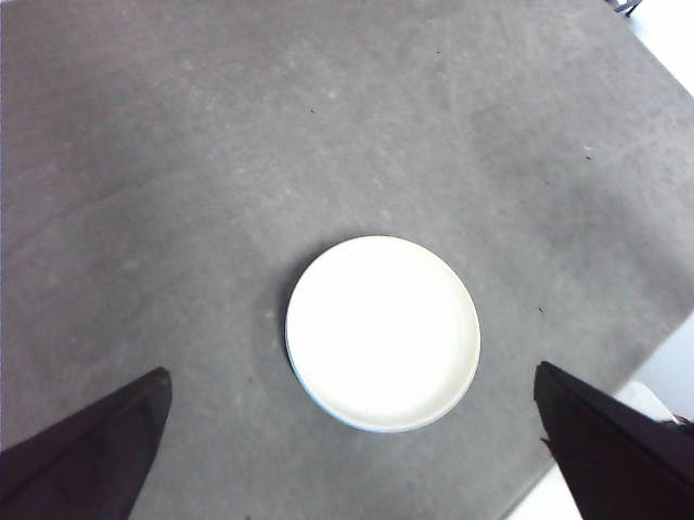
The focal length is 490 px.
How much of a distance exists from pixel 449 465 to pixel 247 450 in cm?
20.1

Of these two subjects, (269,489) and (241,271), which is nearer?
(269,489)

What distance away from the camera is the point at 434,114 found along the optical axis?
2.187ft

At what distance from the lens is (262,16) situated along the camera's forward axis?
0.660m

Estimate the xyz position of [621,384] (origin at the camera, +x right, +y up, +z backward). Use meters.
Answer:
(0.311, -0.145, -0.578)

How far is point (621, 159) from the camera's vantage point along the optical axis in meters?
0.716

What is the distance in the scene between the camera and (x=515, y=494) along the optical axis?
0.502 metres

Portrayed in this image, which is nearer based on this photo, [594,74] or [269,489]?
[269,489]

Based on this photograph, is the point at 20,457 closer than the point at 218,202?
Yes

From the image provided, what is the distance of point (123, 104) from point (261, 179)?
0.177 m

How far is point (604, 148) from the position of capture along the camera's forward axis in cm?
71.6

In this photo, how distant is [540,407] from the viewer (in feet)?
0.395

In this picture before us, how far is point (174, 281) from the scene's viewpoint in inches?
19.68

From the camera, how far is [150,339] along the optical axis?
47.3 cm

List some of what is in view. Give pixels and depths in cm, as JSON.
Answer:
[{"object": "white plate", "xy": [382, 333], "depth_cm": 52.0}]

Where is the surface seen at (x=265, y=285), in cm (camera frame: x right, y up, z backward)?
(-9.6, -2.7, -52.1)

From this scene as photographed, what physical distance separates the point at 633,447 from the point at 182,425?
43.6 centimetres

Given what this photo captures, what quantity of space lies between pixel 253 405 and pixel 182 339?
0.094m
